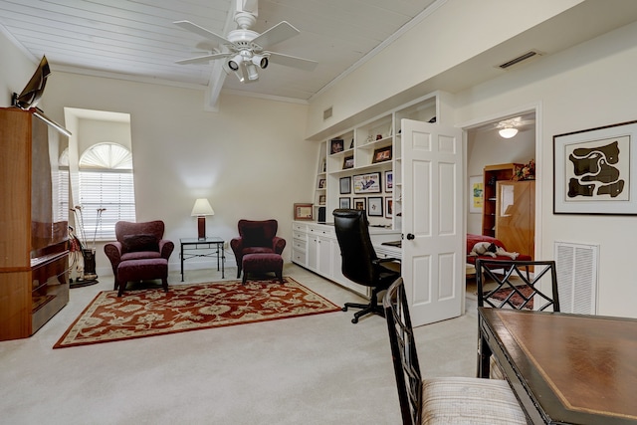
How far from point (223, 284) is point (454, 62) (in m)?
3.82

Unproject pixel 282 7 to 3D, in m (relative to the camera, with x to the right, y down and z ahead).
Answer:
(-0.34, -1.94, 3.07)

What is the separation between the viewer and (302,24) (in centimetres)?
338

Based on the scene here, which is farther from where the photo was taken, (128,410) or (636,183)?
(636,183)

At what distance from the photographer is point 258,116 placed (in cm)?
584

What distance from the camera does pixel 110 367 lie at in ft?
7.41

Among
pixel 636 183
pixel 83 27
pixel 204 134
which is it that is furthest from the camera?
pixel 204 134

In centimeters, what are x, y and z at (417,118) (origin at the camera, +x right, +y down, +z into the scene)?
(126, -119, 414)

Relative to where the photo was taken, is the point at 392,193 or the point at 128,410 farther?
the point at 392,193

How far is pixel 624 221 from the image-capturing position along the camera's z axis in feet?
7.29

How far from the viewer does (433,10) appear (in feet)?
9.81

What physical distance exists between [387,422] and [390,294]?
103 cm

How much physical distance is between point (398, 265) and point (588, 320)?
269 cm

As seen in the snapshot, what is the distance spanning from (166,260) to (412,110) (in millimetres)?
3701

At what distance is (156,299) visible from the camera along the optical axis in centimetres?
383

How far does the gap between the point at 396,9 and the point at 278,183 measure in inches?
141

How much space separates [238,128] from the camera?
5703mm

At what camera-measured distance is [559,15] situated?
2070 millimetres

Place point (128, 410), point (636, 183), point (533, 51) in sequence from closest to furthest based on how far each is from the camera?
point (128, 410) < point (636, 183) < point (533, 51)

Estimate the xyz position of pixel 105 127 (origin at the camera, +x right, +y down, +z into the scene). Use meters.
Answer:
(-3.39, -1.34, 5.16)

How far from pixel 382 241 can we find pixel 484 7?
7.88ft

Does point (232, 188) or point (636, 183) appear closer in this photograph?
point (636, 183)

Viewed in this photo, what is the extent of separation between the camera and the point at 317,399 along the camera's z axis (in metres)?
1.91
